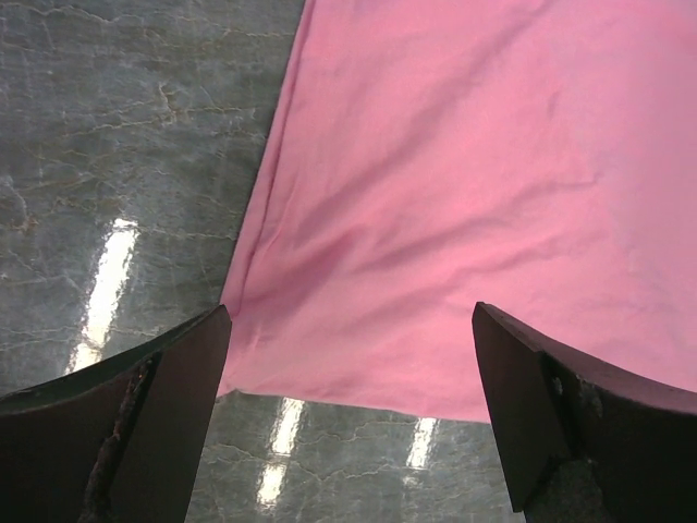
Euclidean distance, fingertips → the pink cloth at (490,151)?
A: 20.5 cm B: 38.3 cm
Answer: A
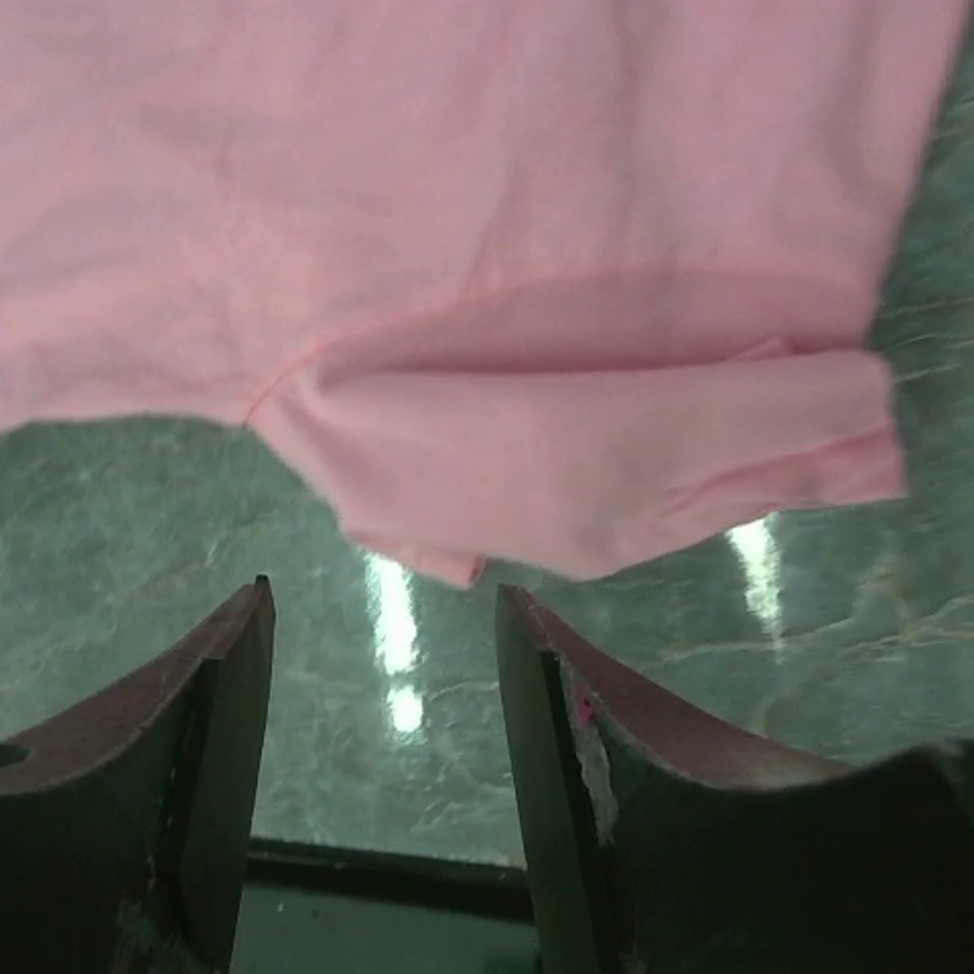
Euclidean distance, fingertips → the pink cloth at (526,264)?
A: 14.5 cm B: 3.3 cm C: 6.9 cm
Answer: A
